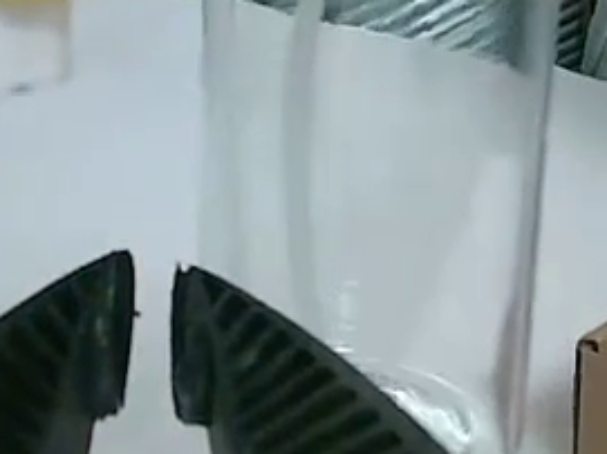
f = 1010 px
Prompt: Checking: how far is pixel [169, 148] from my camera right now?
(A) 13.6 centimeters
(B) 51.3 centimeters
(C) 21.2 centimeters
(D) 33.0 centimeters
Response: (B) 51.3 centimeters

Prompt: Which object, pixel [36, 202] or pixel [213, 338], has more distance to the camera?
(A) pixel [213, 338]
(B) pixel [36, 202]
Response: (B) pixel [36, 202]

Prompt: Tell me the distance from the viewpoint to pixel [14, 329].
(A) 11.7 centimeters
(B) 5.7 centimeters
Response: (A) 11.7 centimeters

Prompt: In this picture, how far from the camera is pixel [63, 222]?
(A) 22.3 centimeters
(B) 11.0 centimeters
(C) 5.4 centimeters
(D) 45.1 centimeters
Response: (D) 45.1 centimeters

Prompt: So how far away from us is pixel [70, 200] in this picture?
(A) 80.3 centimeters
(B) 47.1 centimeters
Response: (B) 47.1 centimeters

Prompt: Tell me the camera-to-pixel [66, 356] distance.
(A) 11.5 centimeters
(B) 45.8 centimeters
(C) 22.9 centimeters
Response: (A) 11.5 centimeters

